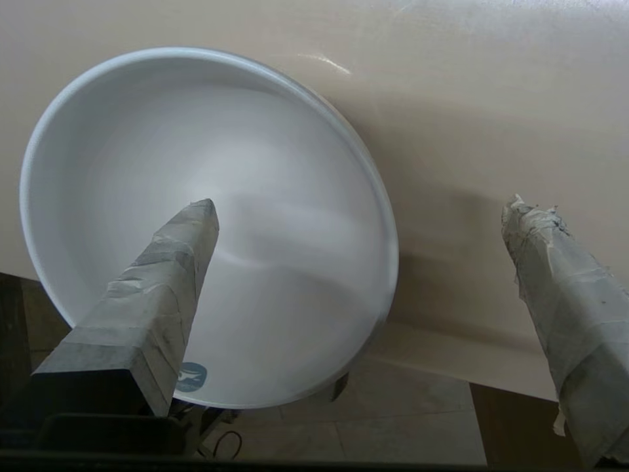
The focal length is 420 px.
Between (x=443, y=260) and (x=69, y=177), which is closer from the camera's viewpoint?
(x=69, y=177)

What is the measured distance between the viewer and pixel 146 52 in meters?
0.106

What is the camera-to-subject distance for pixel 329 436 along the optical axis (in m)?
1.480

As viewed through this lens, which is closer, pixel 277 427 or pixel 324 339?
pixel 324 339

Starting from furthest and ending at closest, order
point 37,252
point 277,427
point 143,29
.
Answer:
point 277,427 > point 143,29 > point 37,252

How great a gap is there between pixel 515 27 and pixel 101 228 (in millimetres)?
162

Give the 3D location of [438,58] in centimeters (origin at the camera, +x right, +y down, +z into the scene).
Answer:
(4.5, -6.5, 15.2)

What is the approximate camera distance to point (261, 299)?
168 millimetres

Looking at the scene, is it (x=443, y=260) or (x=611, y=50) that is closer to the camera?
(x=611, y=50)

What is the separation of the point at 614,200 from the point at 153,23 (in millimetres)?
192

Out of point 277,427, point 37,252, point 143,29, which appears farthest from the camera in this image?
point 277,427

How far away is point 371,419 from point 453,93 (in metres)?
1.481

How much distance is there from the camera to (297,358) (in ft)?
0.482

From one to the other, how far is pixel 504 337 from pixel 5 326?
5.032 feet

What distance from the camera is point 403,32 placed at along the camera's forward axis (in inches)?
5.94

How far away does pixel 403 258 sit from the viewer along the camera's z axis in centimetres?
18.4

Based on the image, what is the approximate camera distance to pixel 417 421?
1.465 m

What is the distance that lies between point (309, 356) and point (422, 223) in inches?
2.88

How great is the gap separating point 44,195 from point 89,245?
23 mm

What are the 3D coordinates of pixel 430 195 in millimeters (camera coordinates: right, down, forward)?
(48, -17, 171)

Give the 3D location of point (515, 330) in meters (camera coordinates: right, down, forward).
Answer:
(0.092, 0.043, 0.188)

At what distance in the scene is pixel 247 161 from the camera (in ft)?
0.532

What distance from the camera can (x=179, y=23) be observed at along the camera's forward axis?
164 millimetres
